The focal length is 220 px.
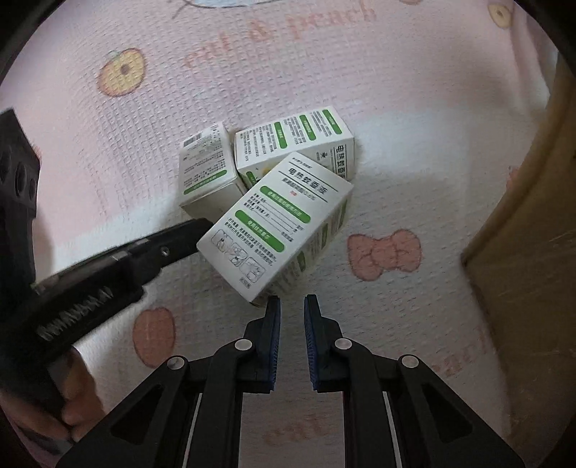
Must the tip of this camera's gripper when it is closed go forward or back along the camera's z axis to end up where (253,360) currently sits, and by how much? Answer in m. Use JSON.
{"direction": "back", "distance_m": 0.058}

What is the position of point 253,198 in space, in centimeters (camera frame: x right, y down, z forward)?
(-2.2, -2.5, 13.1)

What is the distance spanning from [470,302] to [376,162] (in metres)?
0.15

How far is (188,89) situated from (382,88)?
0.705 feet

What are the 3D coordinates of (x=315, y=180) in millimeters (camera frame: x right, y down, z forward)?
(16, -37, 132)

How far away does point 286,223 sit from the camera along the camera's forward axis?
0.12 metres

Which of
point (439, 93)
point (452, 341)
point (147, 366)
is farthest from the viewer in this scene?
point (439, 93)

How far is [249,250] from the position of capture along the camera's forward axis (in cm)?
11.7

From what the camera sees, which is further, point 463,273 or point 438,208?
point 438,208

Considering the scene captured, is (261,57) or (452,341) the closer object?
(452,341)

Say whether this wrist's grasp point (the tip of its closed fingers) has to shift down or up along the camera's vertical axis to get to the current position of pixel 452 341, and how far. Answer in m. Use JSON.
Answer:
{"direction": "down", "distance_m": 0.033}

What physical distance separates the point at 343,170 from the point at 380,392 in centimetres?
16.0

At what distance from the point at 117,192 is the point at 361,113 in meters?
0.32

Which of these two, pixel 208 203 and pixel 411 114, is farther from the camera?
pixel 411 114

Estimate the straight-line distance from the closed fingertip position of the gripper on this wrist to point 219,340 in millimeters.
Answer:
68

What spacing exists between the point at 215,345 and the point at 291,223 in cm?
10.7

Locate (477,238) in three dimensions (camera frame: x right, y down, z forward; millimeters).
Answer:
(125, -1, 110)

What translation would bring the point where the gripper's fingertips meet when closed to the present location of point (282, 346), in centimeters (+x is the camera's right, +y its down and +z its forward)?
(-0.6, 3.5, 0.8)

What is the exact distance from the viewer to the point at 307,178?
13.3cm

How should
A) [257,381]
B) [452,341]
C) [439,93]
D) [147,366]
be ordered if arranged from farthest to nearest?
[439,93]
[147,366]
[452,341]
[257,381]

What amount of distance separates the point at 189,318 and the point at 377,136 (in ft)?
0.82

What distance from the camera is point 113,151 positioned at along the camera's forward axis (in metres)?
0.19

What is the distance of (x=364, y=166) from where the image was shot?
0.19m

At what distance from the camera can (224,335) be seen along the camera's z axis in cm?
14.8

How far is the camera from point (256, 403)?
0.12 metres

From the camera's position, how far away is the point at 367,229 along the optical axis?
0.16 meters

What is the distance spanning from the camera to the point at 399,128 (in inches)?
8.08
